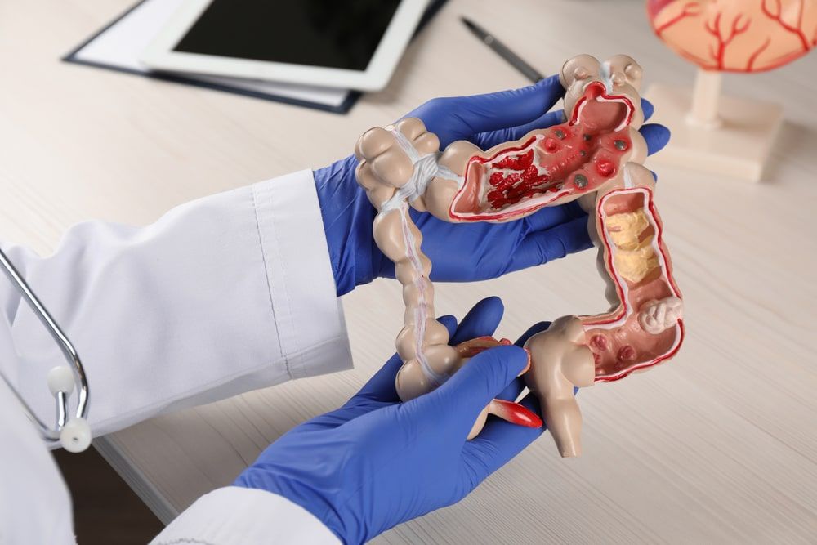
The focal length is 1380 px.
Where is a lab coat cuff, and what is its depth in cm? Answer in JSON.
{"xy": [300, 276], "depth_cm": 75.5}
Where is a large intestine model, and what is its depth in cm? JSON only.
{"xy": [515, 195], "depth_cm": 71.2}
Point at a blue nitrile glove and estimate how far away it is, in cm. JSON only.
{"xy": [462, 238], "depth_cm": 77.7}
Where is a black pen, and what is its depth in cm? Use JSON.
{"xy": [502, 51], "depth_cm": 100.1}
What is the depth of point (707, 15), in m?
0.850
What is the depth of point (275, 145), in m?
0.940
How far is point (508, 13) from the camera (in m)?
1.049
